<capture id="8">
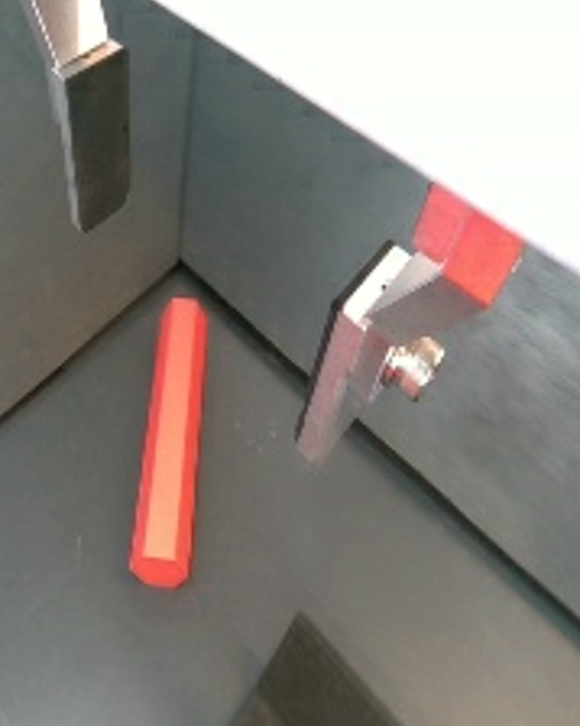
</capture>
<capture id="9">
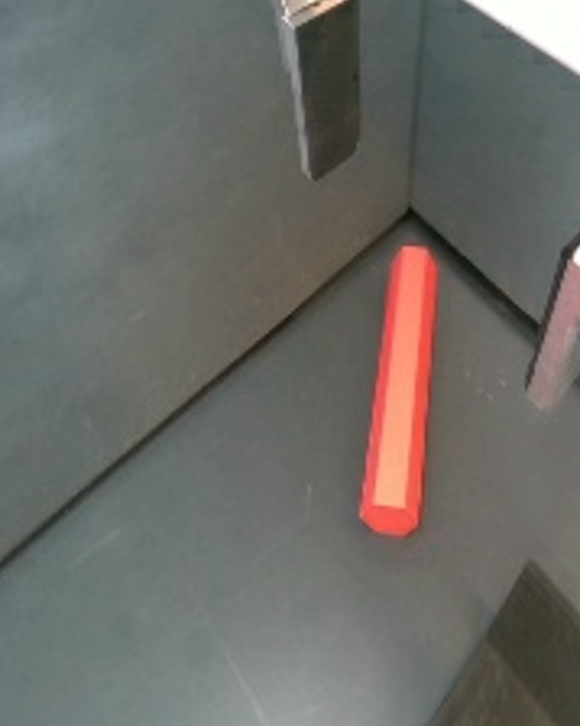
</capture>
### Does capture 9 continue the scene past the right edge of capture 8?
No

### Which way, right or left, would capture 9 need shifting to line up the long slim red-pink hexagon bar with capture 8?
Left

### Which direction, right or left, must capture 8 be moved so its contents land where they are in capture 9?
Right

